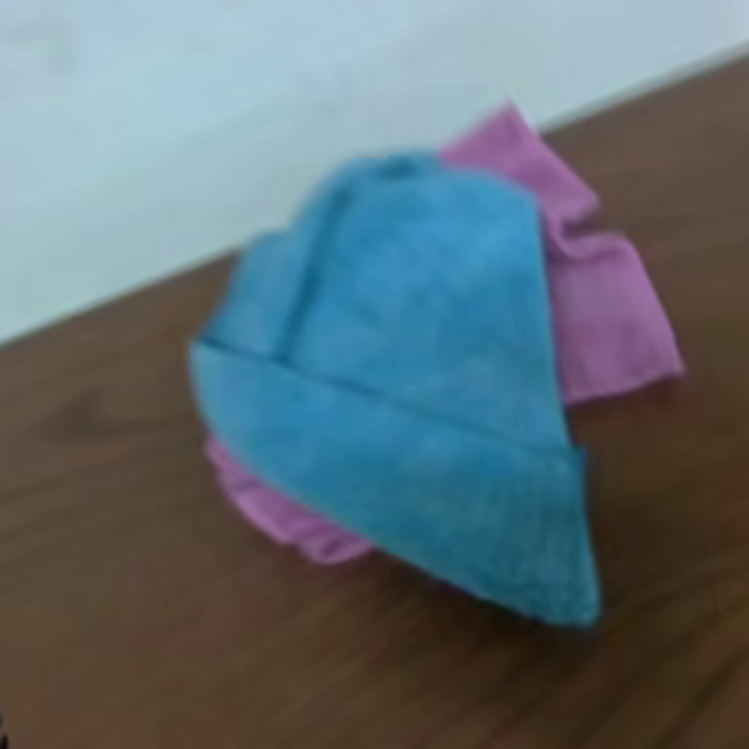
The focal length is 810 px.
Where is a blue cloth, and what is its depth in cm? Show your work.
Pixel: (374, 367)
Opposite edges: (218, 435), (557, 378)
Size in pixels = sqrt((557 - 218)**2 + (435 - 378)**2) = 344 px
Actual size ~ 13.5 cm
Depth = focal length * actual size / size in pixels = 810 * 13.5 / 344 = 31.8 cm
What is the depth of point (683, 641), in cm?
26.1
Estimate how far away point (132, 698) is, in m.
0.288
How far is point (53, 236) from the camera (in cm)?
41.9
